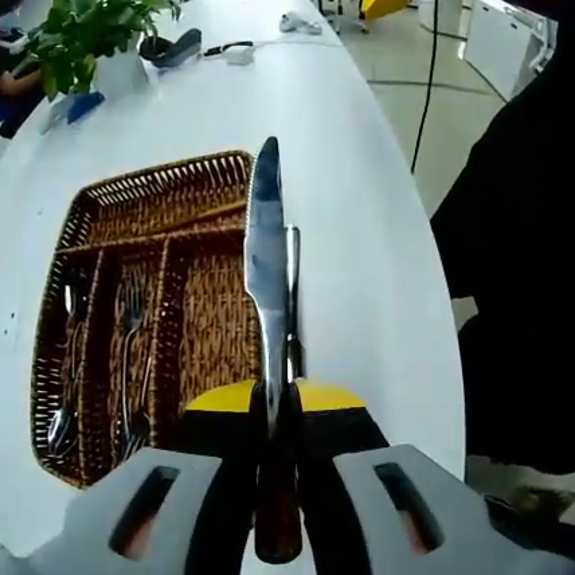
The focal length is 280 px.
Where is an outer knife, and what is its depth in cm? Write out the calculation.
Position in the image: (265, 253)
Opposite edges: (246, 288), (286, 287)
Size in the image = √((286 − 246)² + (288 − 287)²) = 40 px
Real size ≈ 1.8 cm
Distance = focal length × real size / size in the image = 280 × 1.8 / 40 = 12.6 cm
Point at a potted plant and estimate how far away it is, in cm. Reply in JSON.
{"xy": [85, 49], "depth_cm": 36.9}
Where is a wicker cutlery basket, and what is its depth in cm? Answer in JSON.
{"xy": [163, 226], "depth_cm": 31.7}
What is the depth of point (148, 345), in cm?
25.8
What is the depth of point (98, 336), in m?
0.249
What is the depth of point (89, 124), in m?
0.516
